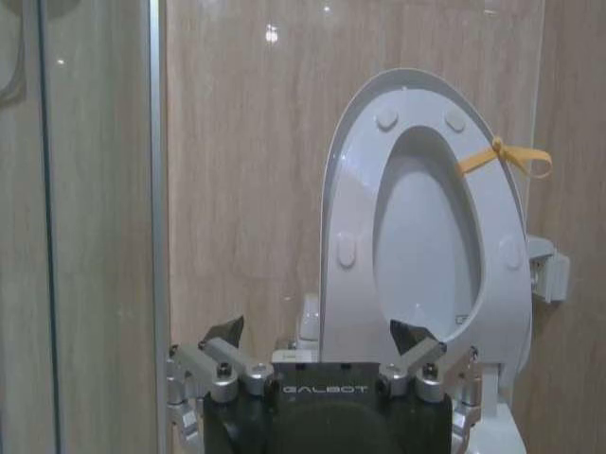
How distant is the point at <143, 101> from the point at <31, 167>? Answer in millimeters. 300 millimeters
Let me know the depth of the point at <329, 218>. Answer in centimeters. 52.9 centimeters
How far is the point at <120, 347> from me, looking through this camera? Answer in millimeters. 746 millimeters
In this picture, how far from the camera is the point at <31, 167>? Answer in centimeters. 75.3 centimeters
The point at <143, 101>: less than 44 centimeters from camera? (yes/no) no
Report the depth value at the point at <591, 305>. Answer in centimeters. 71.0 centimeters
